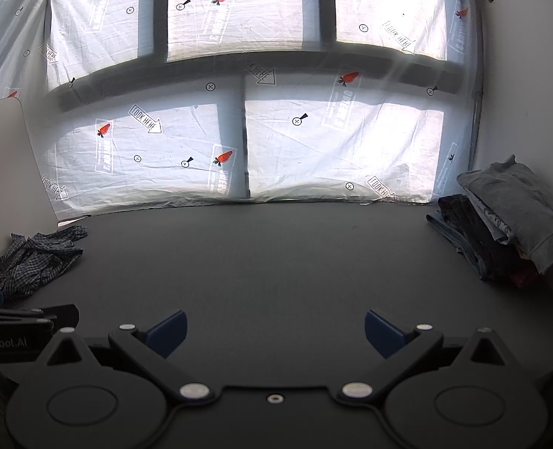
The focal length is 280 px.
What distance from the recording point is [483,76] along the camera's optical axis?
70.0 cm

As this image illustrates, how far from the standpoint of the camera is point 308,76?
76.9 cm

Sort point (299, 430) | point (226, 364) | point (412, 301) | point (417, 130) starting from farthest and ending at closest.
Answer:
point (417, 130) > point (412, 301) > point (226, 364) > point (299, 430)

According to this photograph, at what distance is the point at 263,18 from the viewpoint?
69.7 cm

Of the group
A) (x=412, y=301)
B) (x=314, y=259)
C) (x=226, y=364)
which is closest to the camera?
(x=226, y=364)

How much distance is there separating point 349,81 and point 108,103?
2.670ft

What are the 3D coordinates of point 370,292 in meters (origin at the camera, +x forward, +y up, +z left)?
(0.548, -0.141, -0.198)

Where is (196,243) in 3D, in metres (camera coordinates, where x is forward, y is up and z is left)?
(0.737, -0.050, 0.218)

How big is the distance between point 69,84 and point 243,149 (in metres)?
0.744

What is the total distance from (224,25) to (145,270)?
76.4cm

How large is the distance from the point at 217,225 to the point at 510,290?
0.843m

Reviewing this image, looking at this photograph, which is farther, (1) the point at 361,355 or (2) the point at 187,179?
(2) the point at 187,179

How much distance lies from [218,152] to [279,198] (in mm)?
263

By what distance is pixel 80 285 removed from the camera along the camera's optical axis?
566mm

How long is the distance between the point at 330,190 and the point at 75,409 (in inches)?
38.51

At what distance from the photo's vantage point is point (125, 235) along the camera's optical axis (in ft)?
2.575

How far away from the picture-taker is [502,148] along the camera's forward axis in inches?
27.21

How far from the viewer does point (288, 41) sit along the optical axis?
28.53 inches

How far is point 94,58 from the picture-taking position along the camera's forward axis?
0.706 meters

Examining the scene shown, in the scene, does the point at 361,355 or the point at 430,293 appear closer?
the point at 361,355

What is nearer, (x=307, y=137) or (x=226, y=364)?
(x=226, y=364)

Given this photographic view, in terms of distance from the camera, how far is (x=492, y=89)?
2.217 feet

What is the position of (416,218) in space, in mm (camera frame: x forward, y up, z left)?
(853, 26, -470)
